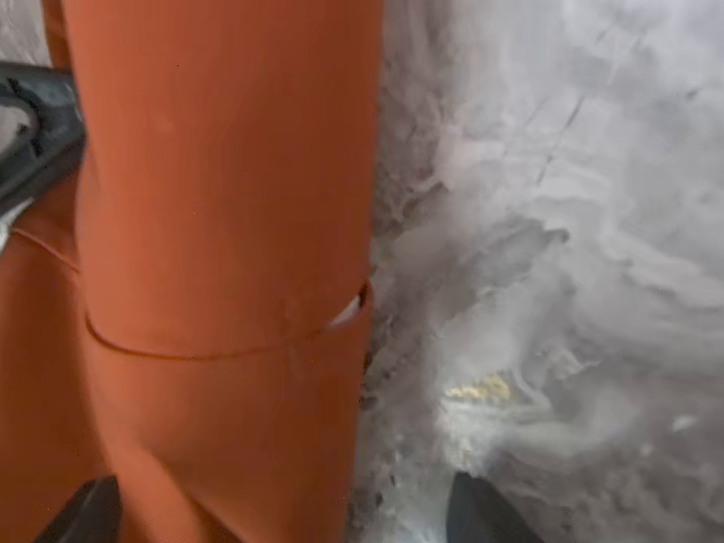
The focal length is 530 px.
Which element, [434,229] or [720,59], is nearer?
[720,59]

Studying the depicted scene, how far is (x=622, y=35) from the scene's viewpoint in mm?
86

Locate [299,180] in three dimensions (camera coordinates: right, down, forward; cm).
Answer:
(-1.1, -1.4, 8.5)

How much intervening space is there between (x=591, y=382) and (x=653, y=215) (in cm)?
2.7

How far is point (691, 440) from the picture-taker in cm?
8.9

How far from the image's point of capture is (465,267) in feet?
0.339

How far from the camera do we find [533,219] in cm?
9.6

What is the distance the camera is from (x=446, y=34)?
99 millimetres

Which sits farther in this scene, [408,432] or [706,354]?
[408,432]

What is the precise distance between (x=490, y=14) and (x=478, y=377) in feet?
0.203

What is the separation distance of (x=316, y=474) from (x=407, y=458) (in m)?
0.020

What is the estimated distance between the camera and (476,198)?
0.101m

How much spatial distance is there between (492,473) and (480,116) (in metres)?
0.061

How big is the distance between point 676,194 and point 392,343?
0.182ft

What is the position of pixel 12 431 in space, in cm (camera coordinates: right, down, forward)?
(-8.7, 3.7, 12.5)

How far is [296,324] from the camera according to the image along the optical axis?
0.093 m

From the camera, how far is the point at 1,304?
0.431 feet

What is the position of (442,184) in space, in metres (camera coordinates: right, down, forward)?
(0.015, -0.016, 0.104)

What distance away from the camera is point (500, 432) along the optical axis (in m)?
0.104

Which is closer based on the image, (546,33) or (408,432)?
(546,33)

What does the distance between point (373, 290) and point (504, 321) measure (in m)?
0.027
